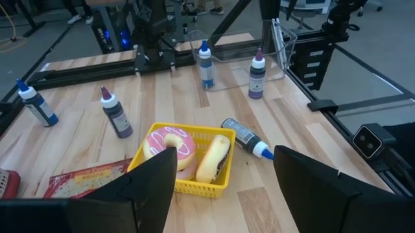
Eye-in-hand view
Operator: From where the camera stands, is point (x=348, y=94) or the yellow basket at (x=194, y=184) closer?
Robot: The yellow basket at (x=194, y=184).
Operator: Which would the camera see as farther away: point (x=21, y=128) or point (x=406, y=148)?
Robot: Point (x=21, y=128).
Operator: which of the long yellow pastry at (x=214, y=159) and point (x=325, y=44) does the camera see from farther away
Robot: Point (x=325, y=44).
Operator: Compute the depth of point (x=274, y=94) in camera coordinates. I need it in inches.
Robot: Approx. 20.6 in.
Operator: In this picture, how far from the camera is point (x=188, y=89)? I need it in inches.
Robot: Approx. 22.5 in.
Operator: How much distance separates the camera from point (x=91, y=167)? I need it in inches.
Robot: Approx. 15.0 in.
Operator: Estimate the real-world distance between point (x=21, y=128) and the long yellow pastry at (x=214, y=159). I need it in inches.
Robot: Approx. 19.7 in.
